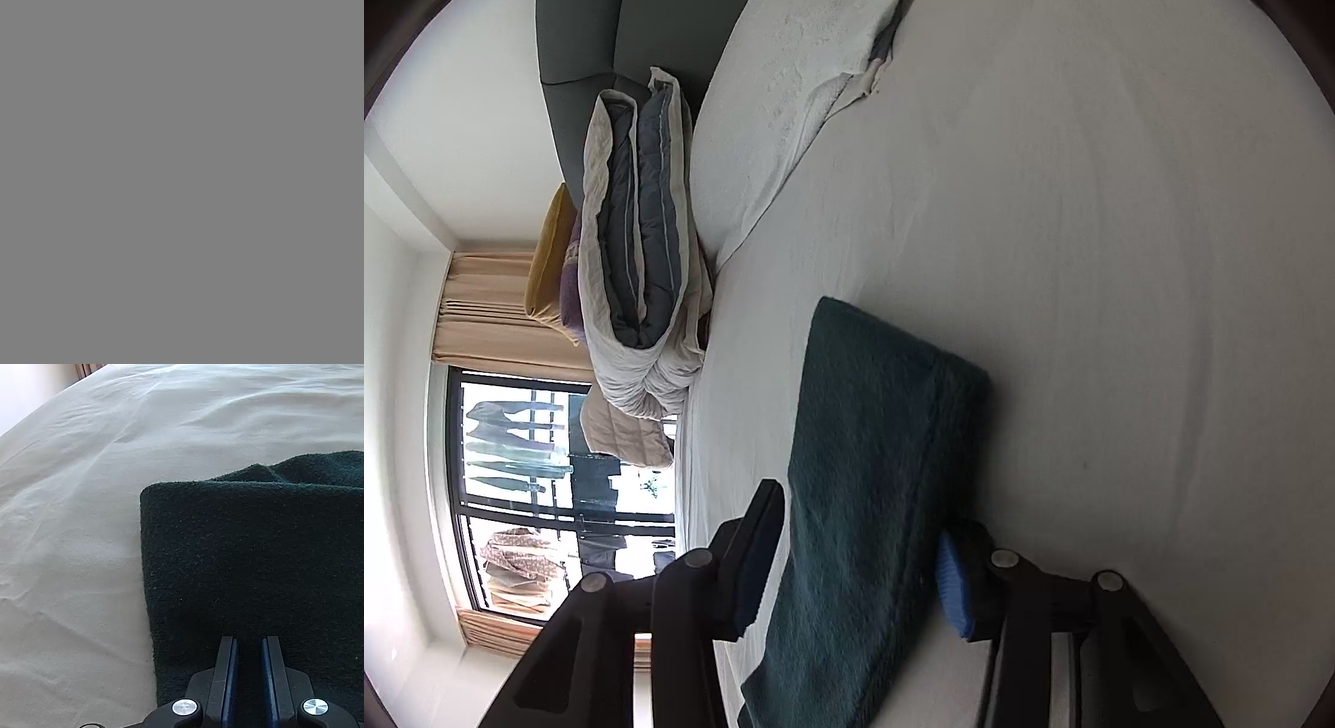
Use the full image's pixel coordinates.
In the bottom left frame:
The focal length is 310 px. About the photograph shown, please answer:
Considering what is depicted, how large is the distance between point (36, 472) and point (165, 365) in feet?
1.687

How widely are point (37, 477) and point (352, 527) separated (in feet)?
0.930

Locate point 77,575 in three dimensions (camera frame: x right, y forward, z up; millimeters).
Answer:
(-59, 167, -15)

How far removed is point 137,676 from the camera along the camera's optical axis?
11.6 cm

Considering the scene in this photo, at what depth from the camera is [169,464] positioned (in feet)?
0.783

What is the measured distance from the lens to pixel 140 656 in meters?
0.122

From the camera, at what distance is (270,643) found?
3.91 inches

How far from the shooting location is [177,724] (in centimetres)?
6.8

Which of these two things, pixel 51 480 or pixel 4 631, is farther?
pixel 51 480

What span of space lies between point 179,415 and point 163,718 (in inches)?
12.82

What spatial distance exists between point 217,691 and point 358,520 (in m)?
0.108

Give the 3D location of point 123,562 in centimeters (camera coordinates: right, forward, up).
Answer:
(-3.2, 16.5, -0.8)

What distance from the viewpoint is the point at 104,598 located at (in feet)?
0.492

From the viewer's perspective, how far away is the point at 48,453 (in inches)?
12.90

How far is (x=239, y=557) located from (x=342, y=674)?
66 mm

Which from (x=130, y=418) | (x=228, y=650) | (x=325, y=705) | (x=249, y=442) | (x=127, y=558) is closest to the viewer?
(x=325, y=705)

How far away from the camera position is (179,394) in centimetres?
40.6

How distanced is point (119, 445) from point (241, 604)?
22.9 centimetres

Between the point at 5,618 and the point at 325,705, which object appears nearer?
the point at 325,705

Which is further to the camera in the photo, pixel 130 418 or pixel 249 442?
pixel 130 418

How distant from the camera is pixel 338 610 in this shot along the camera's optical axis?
0.352ft

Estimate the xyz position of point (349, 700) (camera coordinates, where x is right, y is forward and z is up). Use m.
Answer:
(0.054, 0.084, -0.052)

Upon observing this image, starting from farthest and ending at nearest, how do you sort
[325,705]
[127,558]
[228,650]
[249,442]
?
[249,442] > [127,558] > [228,650] > [325,705]
